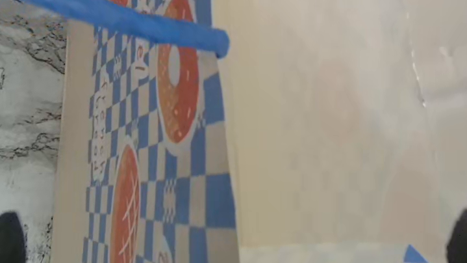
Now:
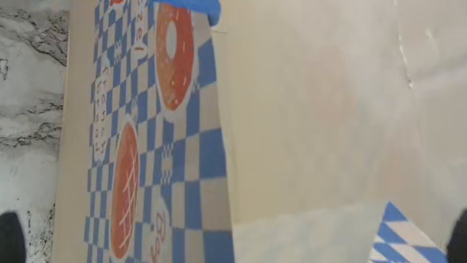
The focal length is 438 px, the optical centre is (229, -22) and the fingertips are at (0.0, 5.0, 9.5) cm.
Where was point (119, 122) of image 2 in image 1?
[118, 142]
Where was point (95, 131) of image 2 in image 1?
[94, 148]
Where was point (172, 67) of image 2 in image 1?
[175, 95]
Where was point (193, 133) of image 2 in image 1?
[198, 173]
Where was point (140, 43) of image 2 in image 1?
[141, 62]
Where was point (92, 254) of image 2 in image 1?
out of view
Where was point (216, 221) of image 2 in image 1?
out of view
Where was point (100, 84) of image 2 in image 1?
[99, 99]
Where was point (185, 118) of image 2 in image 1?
[189, 155]
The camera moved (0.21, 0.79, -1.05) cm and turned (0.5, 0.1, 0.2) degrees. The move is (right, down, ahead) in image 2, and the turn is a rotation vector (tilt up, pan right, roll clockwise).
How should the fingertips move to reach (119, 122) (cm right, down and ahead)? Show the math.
In image 1: (118, 142)
Lens distortion: small
Without the rotation = (118, 142) rotated by (-0.5, -0.1, -0.2) degrees = (117, 147)
Shift in y = 147 - 122 = 25 px
Pixels from centre = 147 - (-22) = 169 px
Depth = (focal length * move down - pixels from centre * move ahead) / shift = (438 * 0.79 - 169 * (-1.05)) / 25 = (346.02 - (-177.45)) / 25 = 523.47 / 25 = 20.9 cm
Right of the camera ≈ -5.3 cm
Down from the camera ≈ 6.4 cm
Offset = (right, down, depth) - fingertips = (-5.3, 6.4, 20.9) - (0.0, 5.0, 9.5) = (-5.3, 1.4, 11.4) cm
If I closed now, would that point be between the fingertips? no
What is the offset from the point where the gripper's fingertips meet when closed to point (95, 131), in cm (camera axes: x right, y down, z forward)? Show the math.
In image 1: (94, 148)
Lens distortion: small
Without the rotation = (94, 148) rotated by (-0.5, -0.1, -0.2) degrees = (93, 153)
Shift in y = 153 - 131 = 22 px
Pixels from centre = 153 - (-22) = 175 px
Depth = (focal length * move down - pixels from centre * move ahead) / shift = (438 * 0.79 - 175 * (-1.05)) / 22 = (346.02 - (-183.75)) / 22 = 529.77 / 22 = 24.1 cm
Right of the camera ≈ -7.4 cm
Down from the camera ≈ 7.9 cm
Offset = (right, down, depth) - fingertips = (-7.4, 7.9, 24.1) - (0.0, 5.0, 9.5) = (-7.4, 2.9, 14.6) cm
If I closed now, would that point be between the fingertips? no
